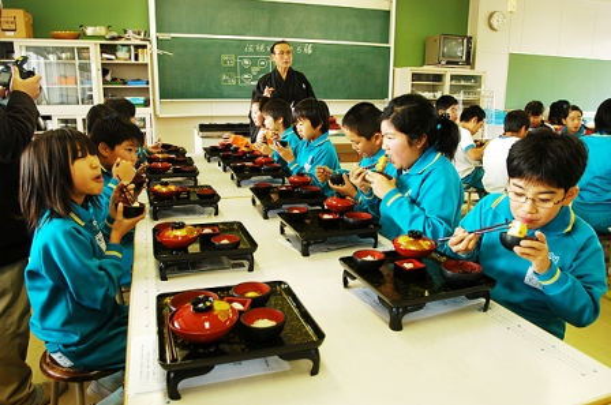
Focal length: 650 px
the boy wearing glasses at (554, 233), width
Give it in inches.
approx. 14.1 in
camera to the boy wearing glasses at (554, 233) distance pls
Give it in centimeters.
approx. 156.1 cm
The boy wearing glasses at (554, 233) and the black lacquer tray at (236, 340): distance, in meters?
approx. 0.819 m
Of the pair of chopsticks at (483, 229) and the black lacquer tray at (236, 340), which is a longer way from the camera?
the pair of chopsticks
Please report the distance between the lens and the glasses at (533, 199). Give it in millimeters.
approx. 1517 mm
